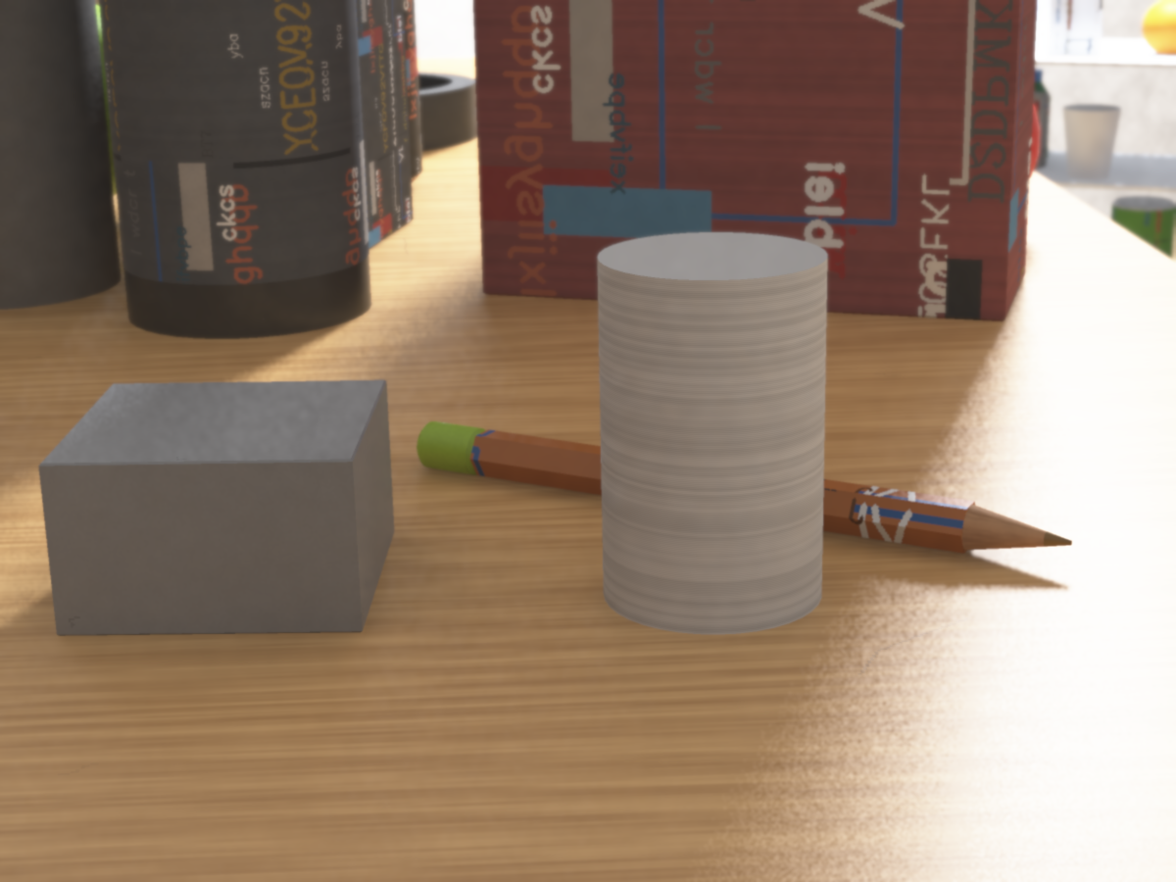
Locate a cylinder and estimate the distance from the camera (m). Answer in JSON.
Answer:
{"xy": [712, 429], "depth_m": 0.320}

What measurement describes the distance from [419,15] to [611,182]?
3608 mm

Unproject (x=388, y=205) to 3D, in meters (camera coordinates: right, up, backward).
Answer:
(-0.066, 0.079, -0.656)

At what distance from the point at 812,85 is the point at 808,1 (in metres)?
0.02

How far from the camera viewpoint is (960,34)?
512mm

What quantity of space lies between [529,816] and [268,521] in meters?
0.08

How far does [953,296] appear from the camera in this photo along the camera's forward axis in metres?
0.53

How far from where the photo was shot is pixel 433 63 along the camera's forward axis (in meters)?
1.14

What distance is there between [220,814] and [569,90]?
0.32 m

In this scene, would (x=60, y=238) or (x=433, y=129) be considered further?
(x=433, y=129)

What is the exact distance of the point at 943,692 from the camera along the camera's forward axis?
1.008 ft

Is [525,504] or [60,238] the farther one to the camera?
[60,238]

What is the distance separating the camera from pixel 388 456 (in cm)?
37.4

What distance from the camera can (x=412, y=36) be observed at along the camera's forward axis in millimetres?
724

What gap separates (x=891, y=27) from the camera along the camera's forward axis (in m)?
0.52

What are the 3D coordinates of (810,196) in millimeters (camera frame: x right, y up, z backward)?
(61, 67, -537)

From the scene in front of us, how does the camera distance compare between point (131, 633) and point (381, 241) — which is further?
point (381, 241)

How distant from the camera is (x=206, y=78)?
0.51 metres
